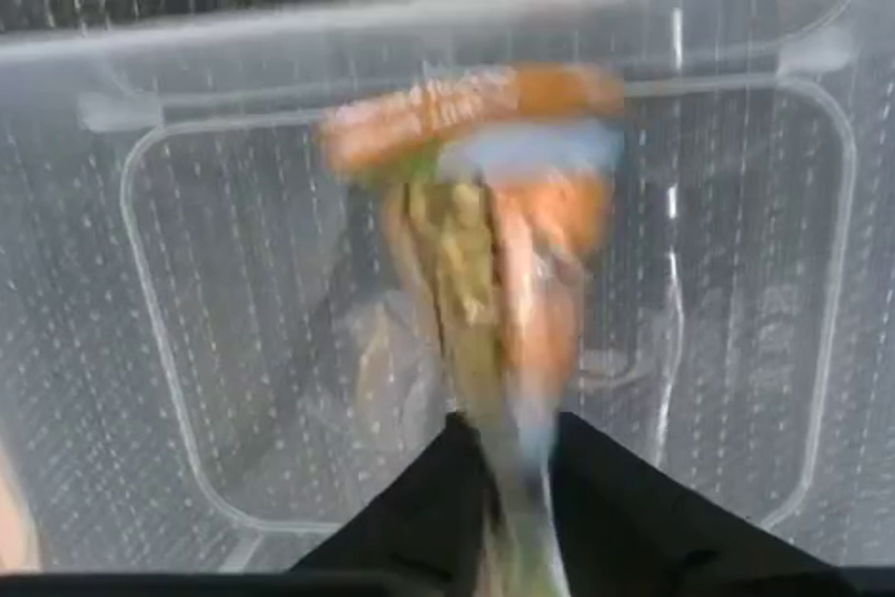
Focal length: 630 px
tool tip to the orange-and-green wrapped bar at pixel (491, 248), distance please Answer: 3.5 centimetres in a straight line.
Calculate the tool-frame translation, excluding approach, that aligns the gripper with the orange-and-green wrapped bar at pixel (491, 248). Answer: It's 0.7 centimetres to the left and 3.4 centimetres up.
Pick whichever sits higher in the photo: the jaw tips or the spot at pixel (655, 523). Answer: The jaw tips are higher in the photo.
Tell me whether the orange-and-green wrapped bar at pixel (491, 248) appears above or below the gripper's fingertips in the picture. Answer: The orange-and-green wrapped bar at pixel (491, 248) appears above the gripper's fingertips in the picture.
